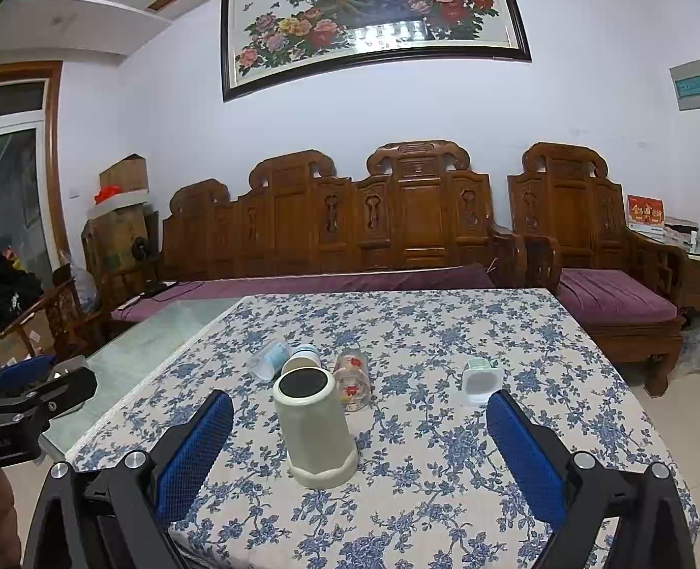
(1) Does the camera see the spot at [178, 289] from a shorter distance than the spot at [447, 110]?
Solution: Nope
(2) If I drew a straight line from the spot at [447, 110] to the spot at [343, 105], how long would it be? Tell me briefly.
Solution: Roughly 0.55 meters.
(3) Measure the straight-line distance from the spot at [277, 280] to the spot at [303, 196]. Answer in a sentence.
Solution: It comes to 0.48 meters.
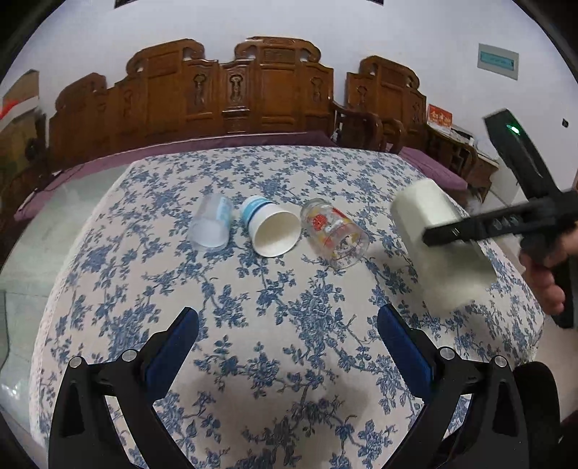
(4) Does the camera see the spot at [163, 197] from a shorter distance than the spot at [195, 304]?
Solution: Nope
(5) If I drew a straight line from the spot at [249, 296] to the spot at [113, 149], how long would it be? Tell me briefly.
Solution: Roughly 1.48 meters.
(6) Measure the straight-line distance from the spot at [195, 304] to the spot at [432, 223]. Answer in a sentence.
Solution: It comes to 0.28 meters.
